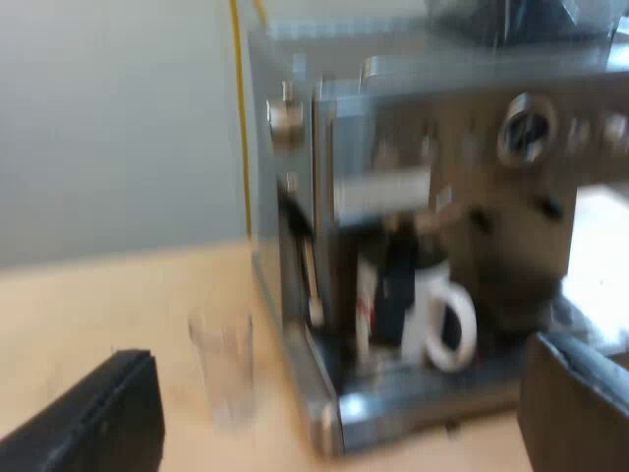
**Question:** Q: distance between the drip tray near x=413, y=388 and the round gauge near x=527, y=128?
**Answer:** 228 mm

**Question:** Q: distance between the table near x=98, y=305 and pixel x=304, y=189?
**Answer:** 393 mm

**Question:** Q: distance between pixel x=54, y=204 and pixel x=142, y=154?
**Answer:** 177 mm

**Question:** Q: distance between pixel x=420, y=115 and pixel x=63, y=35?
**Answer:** 774 mm

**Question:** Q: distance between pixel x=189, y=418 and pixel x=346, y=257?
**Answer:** 205 mm

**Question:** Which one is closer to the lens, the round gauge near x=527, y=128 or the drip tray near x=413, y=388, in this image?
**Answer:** the round gauge

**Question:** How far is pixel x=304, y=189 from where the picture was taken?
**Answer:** 413 mm

